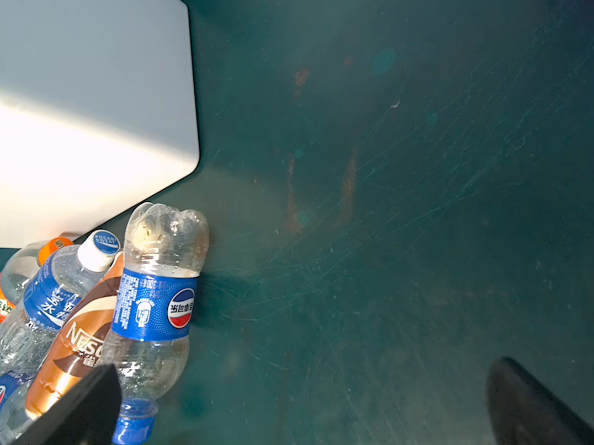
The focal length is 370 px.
Is the brown bottle @ (73, 355) closer to the image's left edge than to its right edge? yes
From the camera's view, which of the two is not the rightmost: the blue-capped bottle @ (165, 239) or the brown bottle @ (73, 355)? the brown bottle
